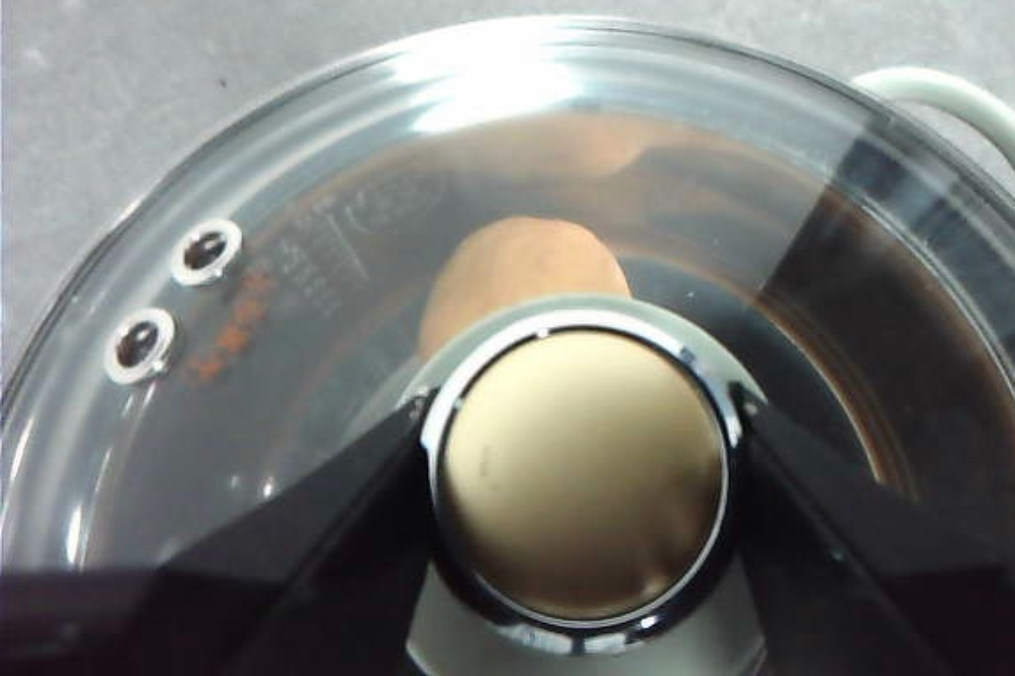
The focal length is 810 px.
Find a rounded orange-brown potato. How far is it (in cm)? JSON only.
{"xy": [527, 280], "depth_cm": 18.7}
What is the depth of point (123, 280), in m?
0.18
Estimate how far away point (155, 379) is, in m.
0.19
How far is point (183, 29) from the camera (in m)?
0.38
